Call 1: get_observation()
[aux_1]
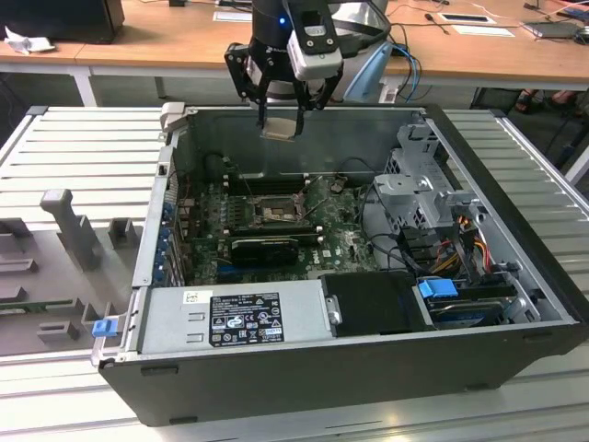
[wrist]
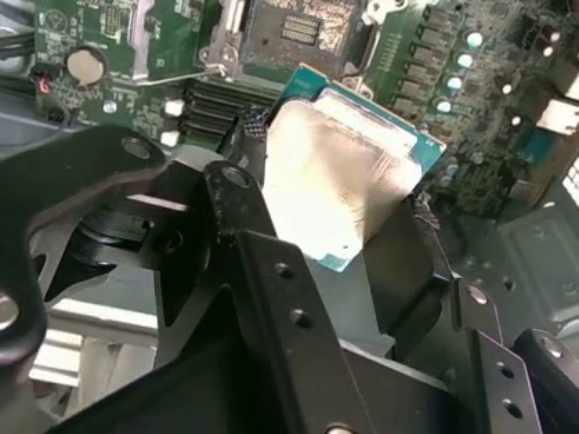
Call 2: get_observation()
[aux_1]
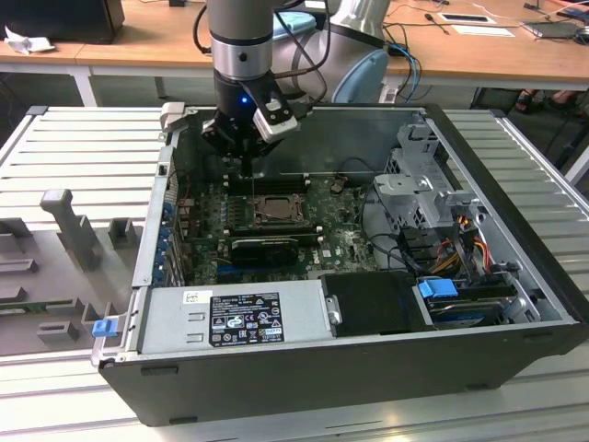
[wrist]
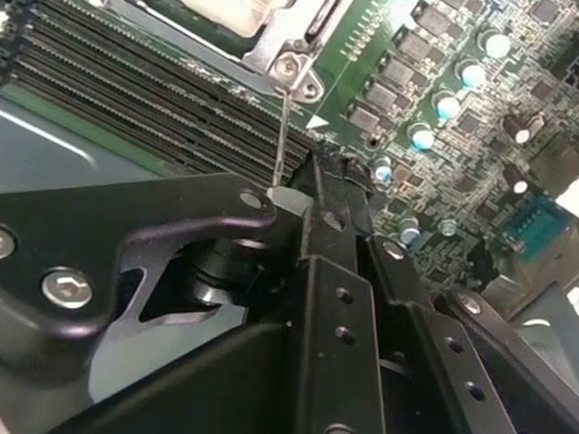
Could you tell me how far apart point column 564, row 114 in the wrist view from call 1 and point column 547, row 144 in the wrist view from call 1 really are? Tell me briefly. 0.03 m
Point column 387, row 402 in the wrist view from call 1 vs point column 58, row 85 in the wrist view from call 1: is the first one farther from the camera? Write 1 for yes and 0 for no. 0
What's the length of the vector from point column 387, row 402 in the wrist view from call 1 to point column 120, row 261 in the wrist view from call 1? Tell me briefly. Estimated: 0.05 m.
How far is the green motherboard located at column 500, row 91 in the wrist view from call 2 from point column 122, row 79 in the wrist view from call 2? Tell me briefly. Looks like 0.14 m.
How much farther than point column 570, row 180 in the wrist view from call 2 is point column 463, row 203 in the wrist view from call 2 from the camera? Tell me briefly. Roughly 0.04 m farther from the camera.
